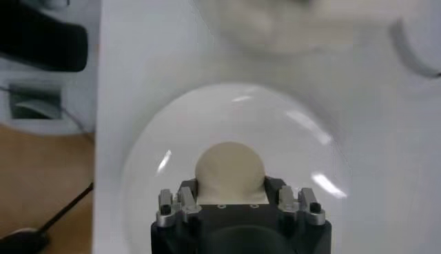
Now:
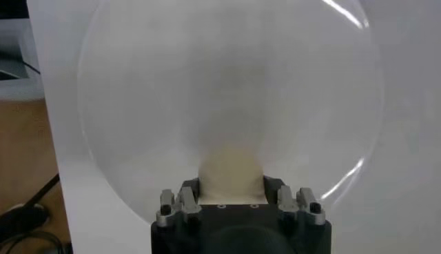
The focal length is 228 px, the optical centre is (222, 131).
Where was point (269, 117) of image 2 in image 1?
hidden
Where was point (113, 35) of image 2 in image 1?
[152, 143]
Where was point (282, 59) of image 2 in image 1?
[270, 167]
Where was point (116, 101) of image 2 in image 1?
[145, 187]
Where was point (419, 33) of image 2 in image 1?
[376, 154]
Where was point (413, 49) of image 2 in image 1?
[371, 165]
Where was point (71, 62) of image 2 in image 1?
[118, 154]
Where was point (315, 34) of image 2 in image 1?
[296, 151]
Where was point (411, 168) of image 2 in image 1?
out of view
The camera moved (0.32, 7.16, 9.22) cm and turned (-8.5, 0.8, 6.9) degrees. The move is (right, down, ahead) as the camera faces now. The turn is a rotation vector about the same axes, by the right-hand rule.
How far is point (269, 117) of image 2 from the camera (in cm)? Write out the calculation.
In image 1: hidden, so can't triangulate
Depth ≈ 25.2 cm
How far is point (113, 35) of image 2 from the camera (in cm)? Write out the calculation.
In image 1: (152, 143)
Lens distortion: small
Corrected for the turn = (152, 143) rotated by (8.5, -0.8, -6.9) degrees = (148, 118)
Shift in y = 118 − 35 = 83 px
Pixels from centre = 118 − 131 = -13 px
Depth = (focal length × move down − pixels from centre × move ahead) / shift = (228 × 7.16 − (-13) × 9.22) / 83 = (1632.48 − (-119.86)) / 83 = 1752.34 / 83 = 21.1 cm
